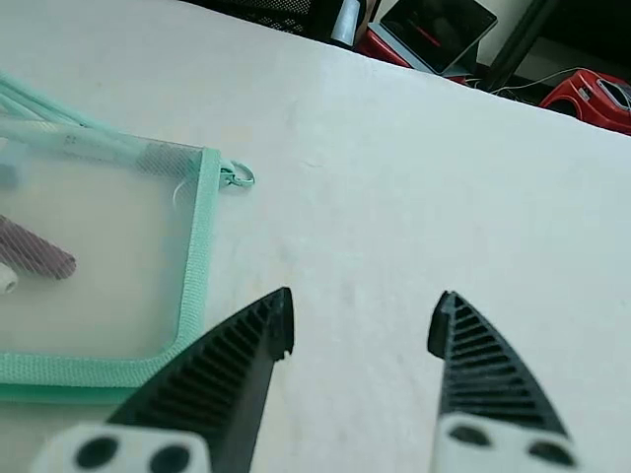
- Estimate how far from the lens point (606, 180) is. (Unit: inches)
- 16.7 inches
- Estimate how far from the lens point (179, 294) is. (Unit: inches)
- 9.4 inches
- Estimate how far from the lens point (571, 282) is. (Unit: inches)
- 12.7 inches
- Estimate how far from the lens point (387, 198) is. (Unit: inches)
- 12.9 inches
